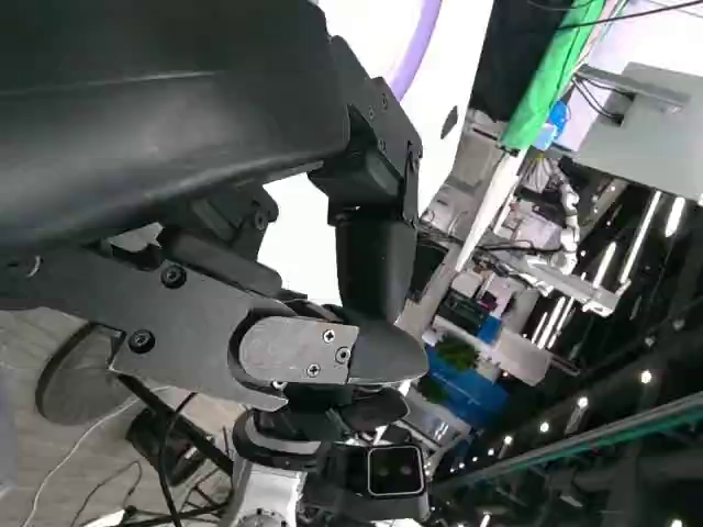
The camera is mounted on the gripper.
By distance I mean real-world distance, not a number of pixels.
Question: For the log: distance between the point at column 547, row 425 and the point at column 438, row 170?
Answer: 3.99 meters.

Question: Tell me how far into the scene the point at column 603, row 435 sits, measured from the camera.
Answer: 3.12 meters.

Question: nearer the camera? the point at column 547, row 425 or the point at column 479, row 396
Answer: The point at column 547, row 425.

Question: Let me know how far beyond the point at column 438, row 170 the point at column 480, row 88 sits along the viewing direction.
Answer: 0.16 meters.

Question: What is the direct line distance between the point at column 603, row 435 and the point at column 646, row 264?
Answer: 1.68 meters.

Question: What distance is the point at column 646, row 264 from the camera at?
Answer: 3.88 meters.

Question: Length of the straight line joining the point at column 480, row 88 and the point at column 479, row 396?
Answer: 4.42 meters.

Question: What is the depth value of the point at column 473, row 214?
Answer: 1.27 meters.

